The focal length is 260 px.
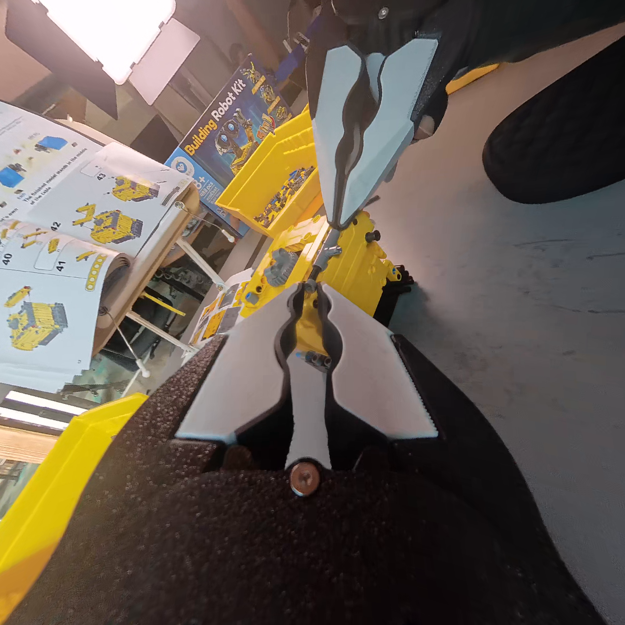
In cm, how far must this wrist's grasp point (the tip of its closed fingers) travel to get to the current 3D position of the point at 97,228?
35.7

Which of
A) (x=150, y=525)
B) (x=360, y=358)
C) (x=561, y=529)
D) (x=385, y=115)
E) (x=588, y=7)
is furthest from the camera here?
(x=588, y=7)

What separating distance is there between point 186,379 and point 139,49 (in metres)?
0.815

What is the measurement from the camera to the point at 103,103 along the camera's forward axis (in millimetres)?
531

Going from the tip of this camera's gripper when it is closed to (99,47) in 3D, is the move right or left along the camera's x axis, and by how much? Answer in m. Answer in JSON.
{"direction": "left", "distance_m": 0.397}

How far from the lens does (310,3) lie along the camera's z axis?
9.779 ft

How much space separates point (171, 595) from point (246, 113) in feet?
2.490

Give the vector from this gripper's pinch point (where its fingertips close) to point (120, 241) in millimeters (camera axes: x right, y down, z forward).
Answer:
(-257, -81, 198)

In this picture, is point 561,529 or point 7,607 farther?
point 7,607

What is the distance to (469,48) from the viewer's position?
13.3 centimetres

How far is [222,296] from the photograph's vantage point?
20.62 inches

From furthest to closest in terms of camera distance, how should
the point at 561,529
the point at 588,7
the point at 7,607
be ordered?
the point at 7,607, the point at 588,7, the point at 561,529

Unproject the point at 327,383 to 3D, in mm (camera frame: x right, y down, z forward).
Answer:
(13, 62, 228)

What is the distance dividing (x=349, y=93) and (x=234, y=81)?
1.937 ft

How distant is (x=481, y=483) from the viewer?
55 millimetres

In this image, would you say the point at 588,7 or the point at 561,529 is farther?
the point at 588,7

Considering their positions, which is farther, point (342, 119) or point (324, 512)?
point (342, 119)

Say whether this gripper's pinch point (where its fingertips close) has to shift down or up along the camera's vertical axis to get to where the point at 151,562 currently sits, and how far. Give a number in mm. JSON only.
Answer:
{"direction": "down", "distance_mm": 54}

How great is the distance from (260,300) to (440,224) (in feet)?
0.613

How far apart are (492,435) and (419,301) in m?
0.168

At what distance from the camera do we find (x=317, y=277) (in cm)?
15.5

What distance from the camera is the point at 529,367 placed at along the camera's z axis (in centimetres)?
14.9

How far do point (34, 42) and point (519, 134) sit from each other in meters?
0.658

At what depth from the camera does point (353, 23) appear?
15.0 cm

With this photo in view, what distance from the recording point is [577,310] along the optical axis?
0.484ft

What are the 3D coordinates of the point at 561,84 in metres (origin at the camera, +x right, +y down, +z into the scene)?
(0.201, -0.185, 0.212)

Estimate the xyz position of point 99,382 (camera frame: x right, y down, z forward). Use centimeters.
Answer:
(-282.4, 93.3, 347.0)
